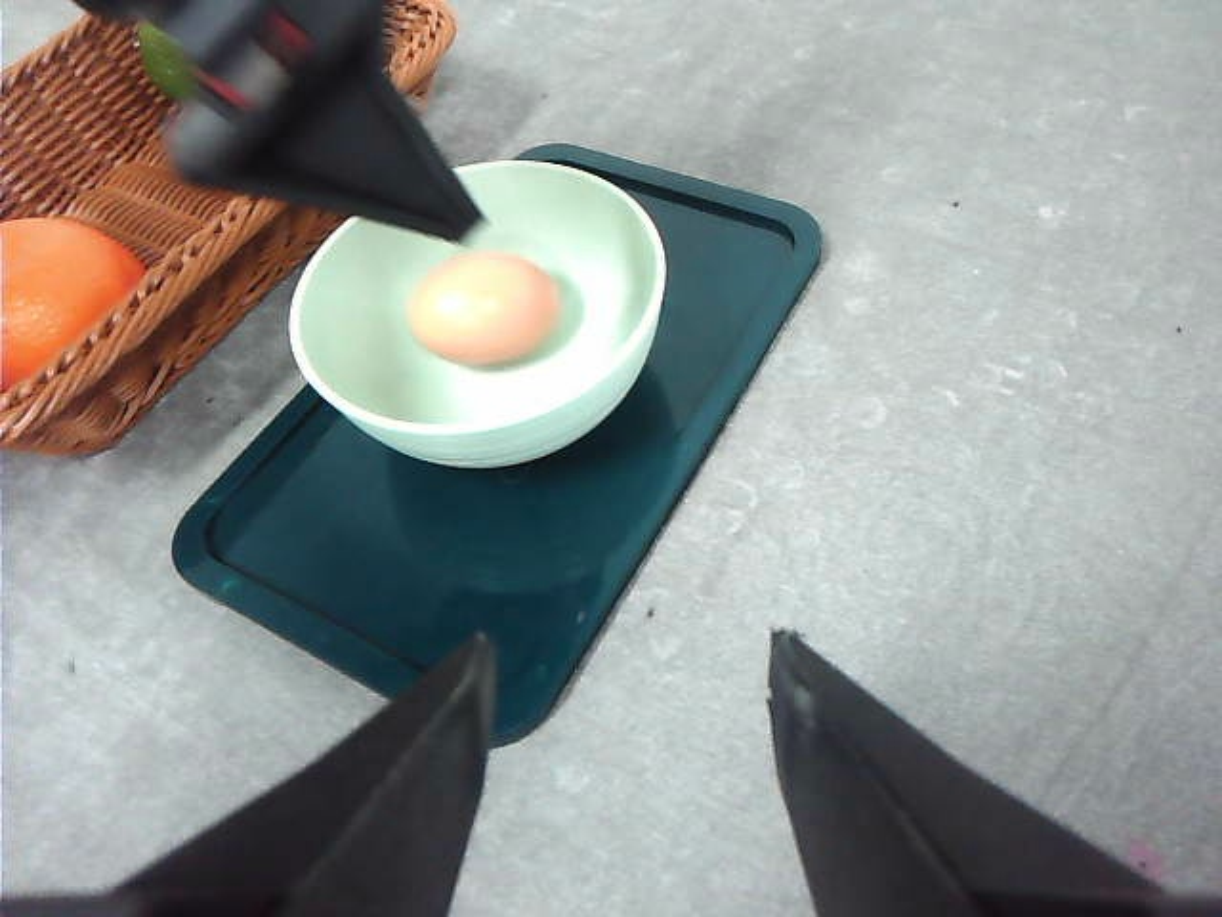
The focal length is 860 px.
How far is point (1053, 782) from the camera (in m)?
0.255
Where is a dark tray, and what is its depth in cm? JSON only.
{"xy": [367, 553], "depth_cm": 31.6}
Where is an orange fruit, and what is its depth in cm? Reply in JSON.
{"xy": [65, 268], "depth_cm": 32.9}
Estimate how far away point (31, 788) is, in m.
0.283
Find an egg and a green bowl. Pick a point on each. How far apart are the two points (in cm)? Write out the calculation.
Egg: at (485, 306), depth: about 33.1 cm
Green bowl: at (617, 253), depth: about 33.1 cm
Difference across the image: about 5.5 cm
Depth difference = 33.1 - 33.1 = 0.0 cm
Distance = sqrt(difference across the image^2 + depth difference^2) = sqrt(5.5^2 + 0.0^2) = 5.5 cm
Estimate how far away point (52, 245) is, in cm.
33.2
